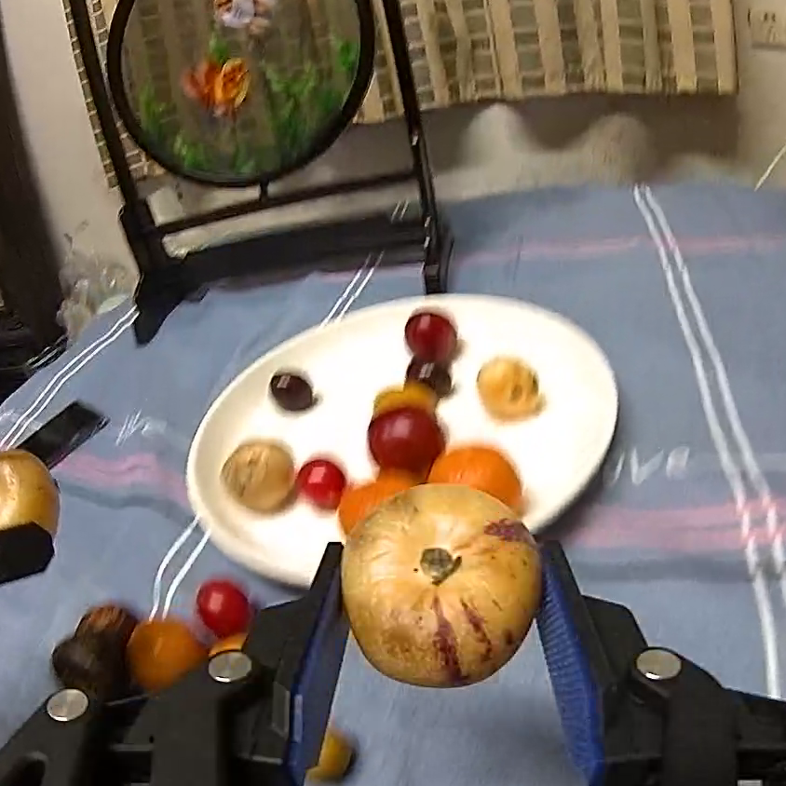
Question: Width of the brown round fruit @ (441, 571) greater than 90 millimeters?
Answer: no

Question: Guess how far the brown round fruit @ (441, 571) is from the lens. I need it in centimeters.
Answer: 9.8 centimeters

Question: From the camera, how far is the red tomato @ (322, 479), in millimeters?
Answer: 298 millimeters

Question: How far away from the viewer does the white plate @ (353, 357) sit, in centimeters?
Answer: 42.0 centimeters

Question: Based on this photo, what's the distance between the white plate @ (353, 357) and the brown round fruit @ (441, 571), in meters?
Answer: 0.336 meters

